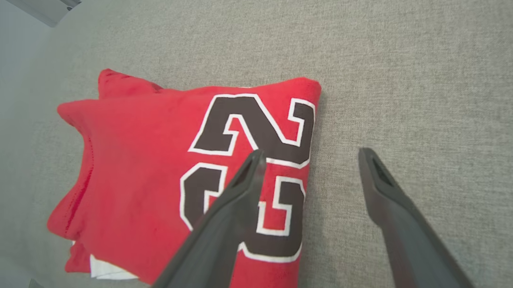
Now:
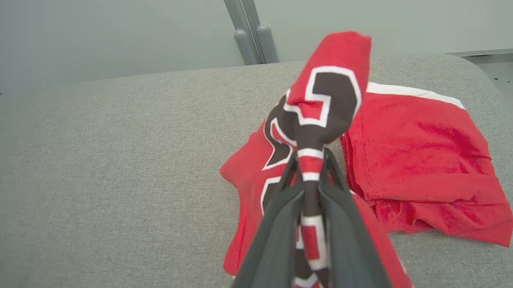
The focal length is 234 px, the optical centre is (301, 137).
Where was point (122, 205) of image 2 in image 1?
[217, 58]
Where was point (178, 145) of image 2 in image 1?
out of view
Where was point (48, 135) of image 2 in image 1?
[135, 4]
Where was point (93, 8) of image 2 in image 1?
out of view
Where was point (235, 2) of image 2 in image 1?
out of view
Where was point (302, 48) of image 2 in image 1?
out of view
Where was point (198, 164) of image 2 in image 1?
out of view
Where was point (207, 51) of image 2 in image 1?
out of view
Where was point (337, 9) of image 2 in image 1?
out of view
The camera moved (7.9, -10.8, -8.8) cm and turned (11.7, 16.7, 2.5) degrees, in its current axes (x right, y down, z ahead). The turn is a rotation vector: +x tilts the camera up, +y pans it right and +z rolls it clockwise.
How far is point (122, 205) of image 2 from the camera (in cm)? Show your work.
In image 1: (217, 58)
Lens distortion: small
With the camera's turn undone = (217, 58) rotated by (-11.7, -16.7, -2.5) degrees = (132, 106)
Disparity in y = 106 − 205 = -99 px
Pixels from centre = 106 − 137 = -31 px
Depth = (focal length × move down − pixels from centre × move ahead) / disparity = (234 × (-10.8) − (-31) × (-8.8)) / (-99) = (-2527.2 − 272.8) / (-99) = -2800 / (-99) = 28.3 cm
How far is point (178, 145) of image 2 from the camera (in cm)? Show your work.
In image 1: out of view, so can't triangulate
Estimated depth ≈ 31.5 cm
